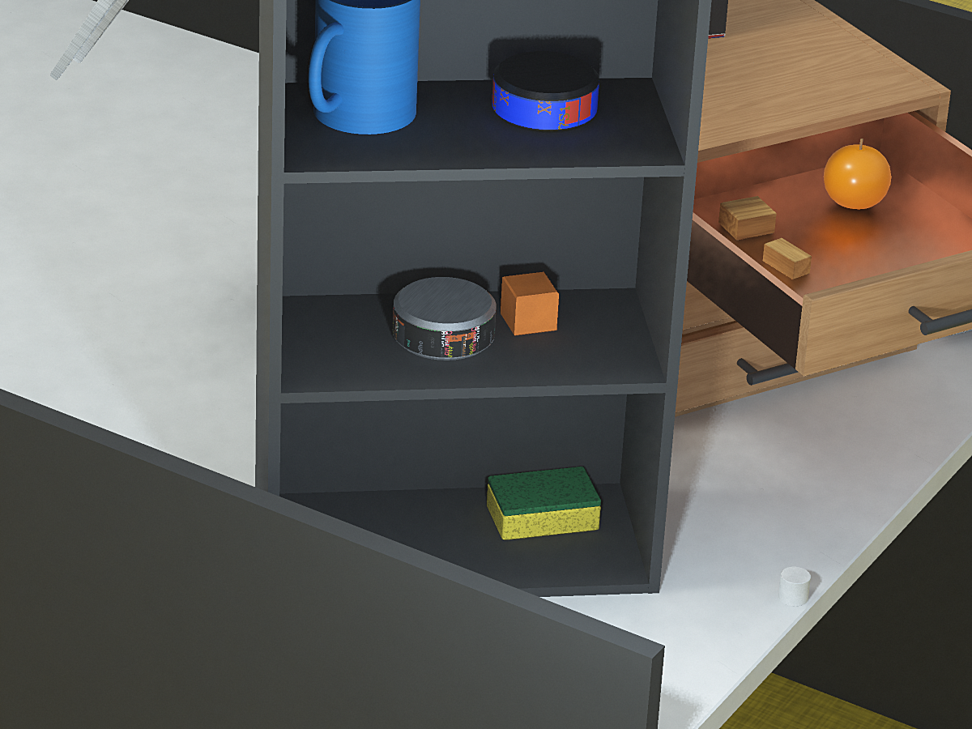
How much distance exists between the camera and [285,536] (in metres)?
2.577

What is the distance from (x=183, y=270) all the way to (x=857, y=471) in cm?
71.1

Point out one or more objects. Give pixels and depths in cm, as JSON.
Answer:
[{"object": "can", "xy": [444, 318], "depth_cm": 263.9}, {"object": "mug", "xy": [365, 64], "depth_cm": 252.2}]

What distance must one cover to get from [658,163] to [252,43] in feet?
4.459

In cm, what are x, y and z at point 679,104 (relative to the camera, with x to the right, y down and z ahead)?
(15.3, -20.5, 254.6)

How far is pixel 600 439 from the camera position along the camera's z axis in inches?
111.97

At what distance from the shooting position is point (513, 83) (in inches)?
100.96

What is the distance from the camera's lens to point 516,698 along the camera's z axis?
251.9 cm

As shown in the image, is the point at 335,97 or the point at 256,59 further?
the point at 256,59

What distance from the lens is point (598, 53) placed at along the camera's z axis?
104.20 inches

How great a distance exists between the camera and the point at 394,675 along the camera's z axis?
257.9cm

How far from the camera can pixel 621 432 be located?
9.328ft

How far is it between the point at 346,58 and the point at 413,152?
3.55 inches

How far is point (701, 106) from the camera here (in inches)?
98.66

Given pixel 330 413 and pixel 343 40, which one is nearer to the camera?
pixel 343 40

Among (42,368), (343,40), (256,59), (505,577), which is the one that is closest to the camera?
(343,40)

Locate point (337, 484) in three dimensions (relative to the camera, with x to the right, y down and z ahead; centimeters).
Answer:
(-13.1, 10.6, 283.5)

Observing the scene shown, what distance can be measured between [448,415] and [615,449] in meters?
0.155
